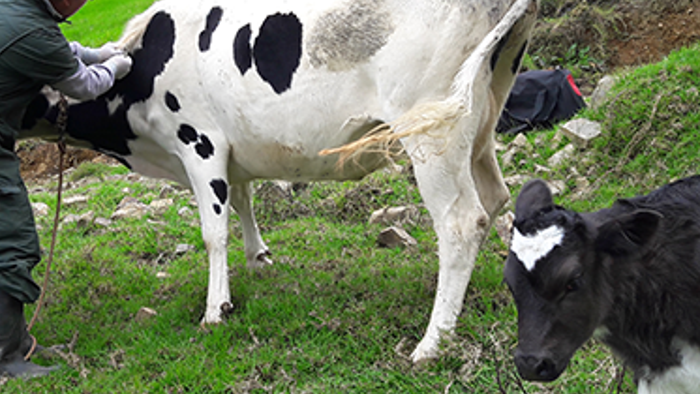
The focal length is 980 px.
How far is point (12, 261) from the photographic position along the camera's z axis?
18.8 feet

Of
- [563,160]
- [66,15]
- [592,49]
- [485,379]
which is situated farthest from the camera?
[592,49]

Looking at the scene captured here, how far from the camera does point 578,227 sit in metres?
3.39

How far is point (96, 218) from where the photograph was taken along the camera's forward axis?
940cm

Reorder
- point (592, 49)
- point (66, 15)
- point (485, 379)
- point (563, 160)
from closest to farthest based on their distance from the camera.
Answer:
1. point (485, 379)
2. point (66, 15)
3. point (563, 160)
4. point (592, 49)

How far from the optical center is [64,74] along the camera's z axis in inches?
233

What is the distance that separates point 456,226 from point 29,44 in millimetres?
2747

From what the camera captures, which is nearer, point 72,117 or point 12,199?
point 12,199

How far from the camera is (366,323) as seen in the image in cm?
600

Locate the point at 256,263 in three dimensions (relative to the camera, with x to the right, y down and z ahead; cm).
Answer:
(-72, 51, 747)

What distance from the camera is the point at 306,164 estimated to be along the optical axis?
6555 mm

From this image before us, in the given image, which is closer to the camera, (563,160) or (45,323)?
(45,323)

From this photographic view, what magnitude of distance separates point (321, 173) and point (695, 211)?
331 centimetres

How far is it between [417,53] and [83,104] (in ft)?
8.52

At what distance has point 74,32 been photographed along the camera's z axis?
18.9 m

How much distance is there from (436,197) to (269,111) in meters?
1.30

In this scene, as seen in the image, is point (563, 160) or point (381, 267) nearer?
point (381, 267)

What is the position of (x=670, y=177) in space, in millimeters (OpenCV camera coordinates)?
(2262, -138, 7201)

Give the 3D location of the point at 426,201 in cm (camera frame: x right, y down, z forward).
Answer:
(46, 3, 597)

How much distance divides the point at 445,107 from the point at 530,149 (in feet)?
11.9

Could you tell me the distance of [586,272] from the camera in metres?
3.37

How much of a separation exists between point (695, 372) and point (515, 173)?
206 inches

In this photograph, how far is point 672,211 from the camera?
3.62 meters
